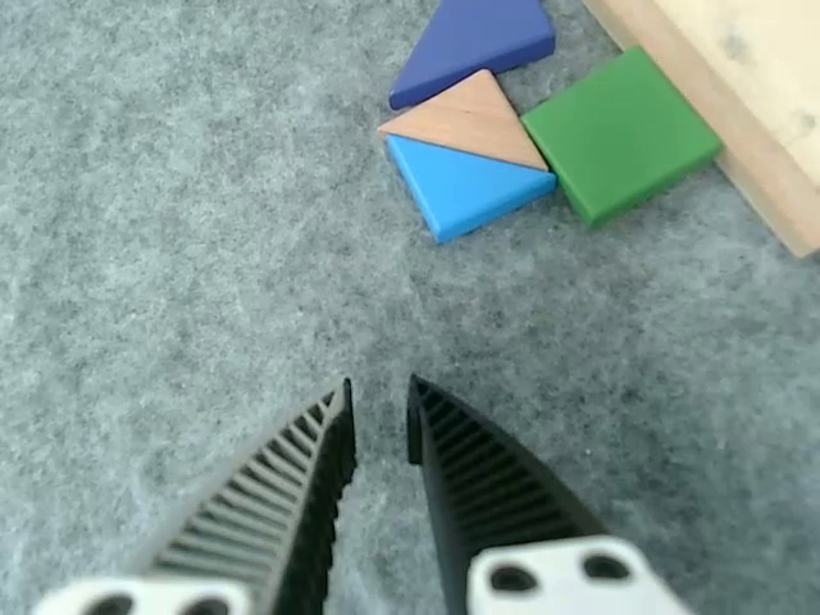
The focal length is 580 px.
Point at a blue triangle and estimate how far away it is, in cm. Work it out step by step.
Position in the image: (463, 191)
Endpoints: (453, 238), (473, 154)
Apparent size = √((473 - 453)² + (238 - 154)²) = 86 px
Actual size ≈ 2.2 cm
Distance = focal length × actual size / apparent size = 580 × 2.2 / 86 = 14.8 cm
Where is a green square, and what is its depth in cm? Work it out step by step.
Position in the image: (619, 135)
Endpoints: (556, 173), (682, 97)
Apparent size = √((682 - 556)² + (173 - 97)²) = 147 px
Actual size ≈ 3.6 cm
Distance = focal length × actual size / apparent size = 580 × 3.6 / 147 = 14.2 cm
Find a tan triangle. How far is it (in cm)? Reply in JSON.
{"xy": [470, 118], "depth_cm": 15.4}
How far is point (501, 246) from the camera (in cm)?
15.3
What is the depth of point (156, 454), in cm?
15.7
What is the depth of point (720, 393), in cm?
13.9
